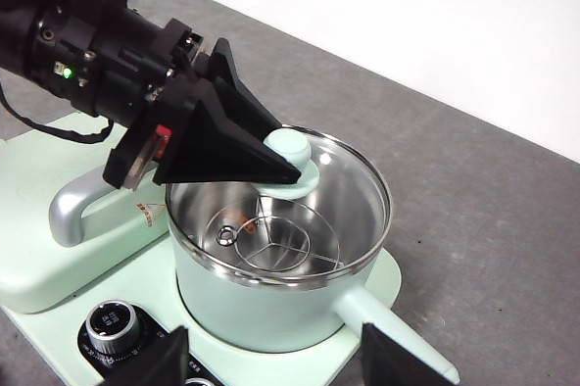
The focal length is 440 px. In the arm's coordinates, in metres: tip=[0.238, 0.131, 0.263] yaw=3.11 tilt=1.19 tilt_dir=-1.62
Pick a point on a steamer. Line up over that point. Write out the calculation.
Steamer: pixel (248, 305)
Where the gripper would land: below the picture
Error right in the picture: about -0.011 m
Error up in the picture: about 0.103 m
Picture right, in the arm's axes = (cos(yaw), sin(yaw)) = (cos(3.11), sin(3.11)) = (-1.000, 0.032)
Picture up, in the arm's axes = (-sin(yaw), cos(yaw)) = (-0.032, -1.000)
Move = error right * picture right + error up * picture up = -0.011 * (-1.000, 0.032) + 0.103 * (-0.032, -1.000) = (0.008, -0.103) m
Target = tip + move = (0.238, 0.131) + (0.008, -0.103) = (0.246, 0.028) m
Distance to move = sqrt(0.008^2 + (-0.103)^2) = 0.103 m
Lined up before moving (within 0.02 m)? 0.103 >= 0.02, so no
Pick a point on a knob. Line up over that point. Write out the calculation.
Knob: pixel (290, 153)
Where the gripper would land: below the picture
Error right in the picture: about 0.011 m
Error up in the picture: about 0.161 m
Picture right, in the arm's axes = (cos(yaw), sin(yaw)) = (cos(3.11), sin(3.11)) = (-1.000, 0.032)
Picture up, in the arm's axes = (-sin(yaw), cos(yaw)) = (-0.032, -1.000)
Move = error right * picture right + error up * picture up = 0.011 * (-1.000, 0.032) + 0.161 * (-0.032, -1.000) = (-0.016, -0.161) m
Target = tip + move = (0.238, 0.131) + (-0.016, -0.161) = (0.222, -0.030) m
Distance to move = sqrt((-0.016)^2 + (-0.161)^2) = 0.162 m
Lined up before moving (within 0.02 m)? 0.162 >= 0.02, so no
